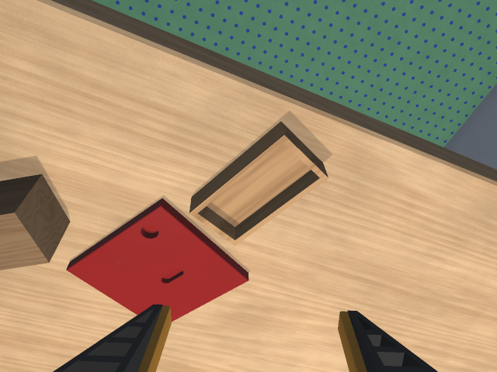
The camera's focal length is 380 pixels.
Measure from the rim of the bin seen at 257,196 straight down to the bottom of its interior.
Around 13 mm
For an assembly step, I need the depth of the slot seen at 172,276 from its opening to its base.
Around 4 mm
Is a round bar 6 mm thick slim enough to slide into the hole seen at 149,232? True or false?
True
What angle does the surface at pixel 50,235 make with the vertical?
Around 0 deg
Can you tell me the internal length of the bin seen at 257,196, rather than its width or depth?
Around 71 mm
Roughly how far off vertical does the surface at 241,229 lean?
Around 1 deg
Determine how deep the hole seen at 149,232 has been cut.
Around 5 mm
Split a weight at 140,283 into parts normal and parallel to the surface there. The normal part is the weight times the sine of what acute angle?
Around 90 deg
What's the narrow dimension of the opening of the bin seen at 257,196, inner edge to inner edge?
Around 33 mm
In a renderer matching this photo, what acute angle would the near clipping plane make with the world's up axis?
Around 54 deg
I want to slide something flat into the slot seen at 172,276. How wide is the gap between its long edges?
Around 7 mm
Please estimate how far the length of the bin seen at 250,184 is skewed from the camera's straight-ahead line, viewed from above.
Around 49 deg
